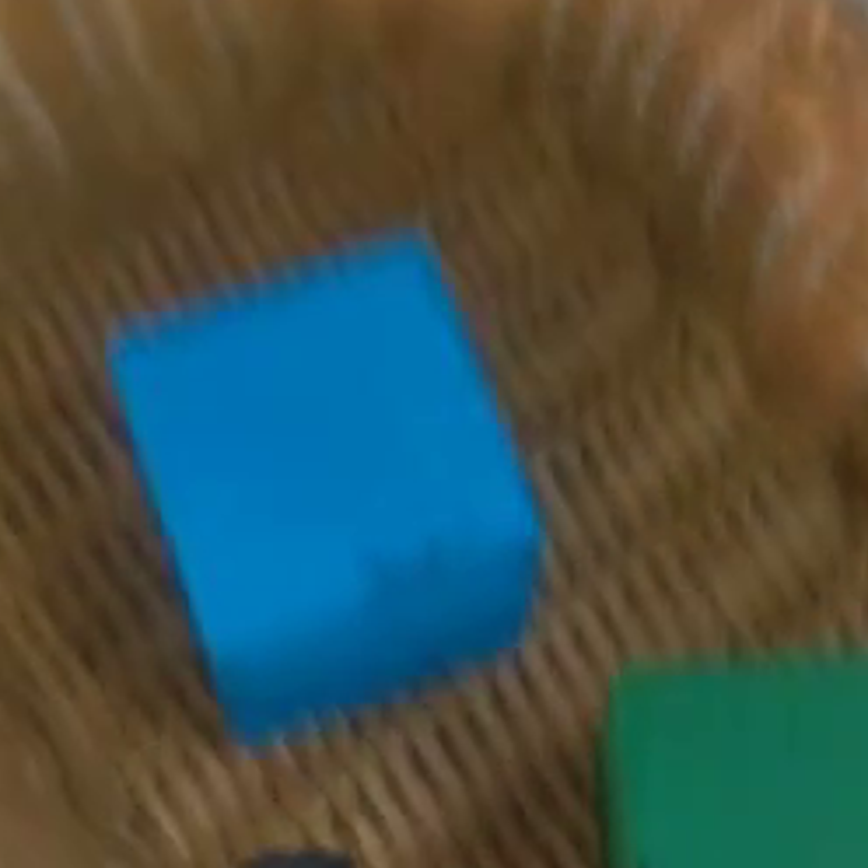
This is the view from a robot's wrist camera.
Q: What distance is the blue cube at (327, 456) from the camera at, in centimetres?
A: 30.5
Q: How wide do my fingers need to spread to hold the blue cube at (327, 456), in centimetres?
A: 5.1
